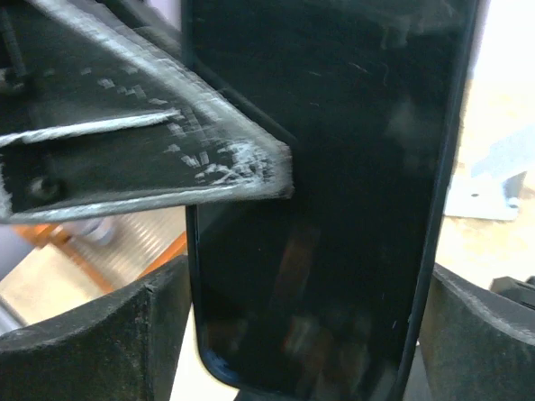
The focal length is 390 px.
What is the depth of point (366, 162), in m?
0.101
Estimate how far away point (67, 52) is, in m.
0.102
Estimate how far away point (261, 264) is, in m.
0.118
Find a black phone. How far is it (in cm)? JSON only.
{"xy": [340, 71], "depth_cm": 9.6}
